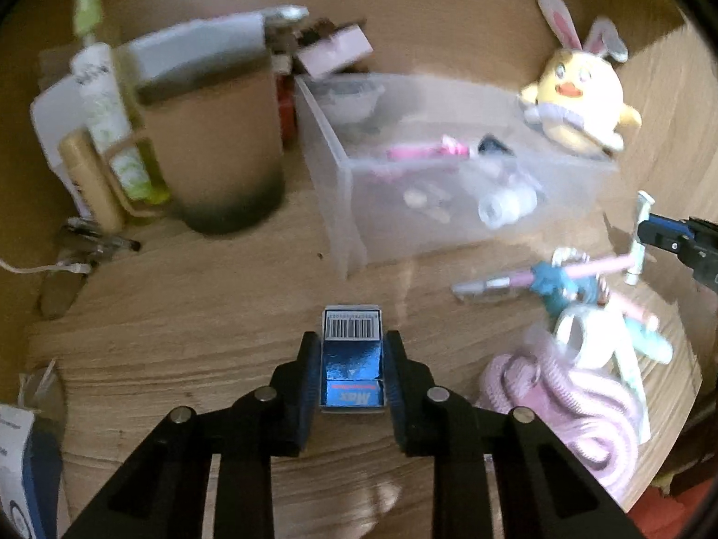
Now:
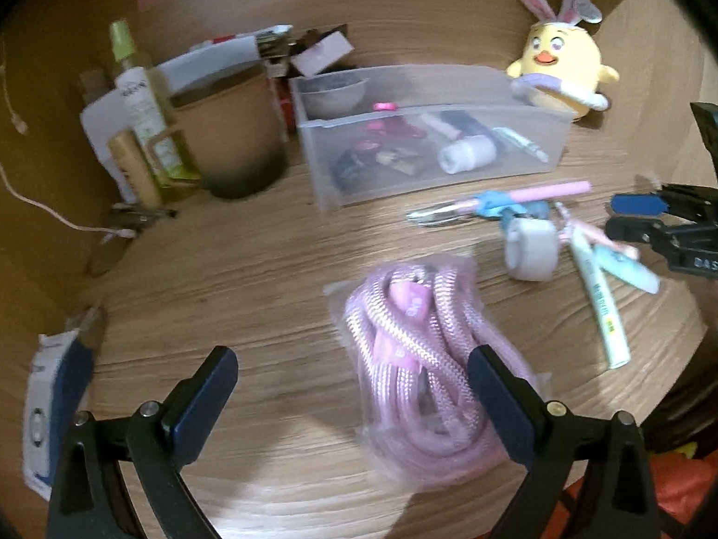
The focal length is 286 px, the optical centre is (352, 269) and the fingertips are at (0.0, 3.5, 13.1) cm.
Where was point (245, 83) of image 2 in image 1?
[243, 79]
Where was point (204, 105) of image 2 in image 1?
[184, 105]
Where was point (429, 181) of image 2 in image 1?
[468, 236]
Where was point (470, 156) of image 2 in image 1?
[514, 208]
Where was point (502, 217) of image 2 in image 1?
[553, 294]
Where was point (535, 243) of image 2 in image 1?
[594, 333]
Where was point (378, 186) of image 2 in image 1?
[408, 239]
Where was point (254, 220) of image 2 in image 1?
[246, 273]
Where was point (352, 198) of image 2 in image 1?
[379, 255]
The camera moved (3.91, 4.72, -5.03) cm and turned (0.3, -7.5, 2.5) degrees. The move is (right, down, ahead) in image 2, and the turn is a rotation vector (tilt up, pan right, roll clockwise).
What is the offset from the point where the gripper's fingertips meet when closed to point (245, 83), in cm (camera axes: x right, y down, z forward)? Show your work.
Same point in image 1: (243, 79)
Lens distortion: too large to triangulate
Depth ~ 17.6 cm
Right of the camera ~ -8.3 cm
Down from the camera ~ -14.4 cm
From the fingertips = (right, down, depth) - fingertips = (-8.3, -14.4, 17.6) - (0.0, 3.5, 13.1) = (-8.3, -17.9, 4.5) cm
Between the fingers? no
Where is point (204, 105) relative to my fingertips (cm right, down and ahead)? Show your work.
Same point in image 1: (184, 105)
Lens distortion: too large to triangulate
Depth ~ 17.0 cm
Right of the camera ~ -11.3 cm
Down from the camera ~ -12.5 cm
From the fingertips = (right, down, depth) - fingertips = (-11.3, -12.5, 17.0) - (0.0, 3.5, 13.1) = (-11.3, -16.0, 3.9) cm
Between the fingers? no
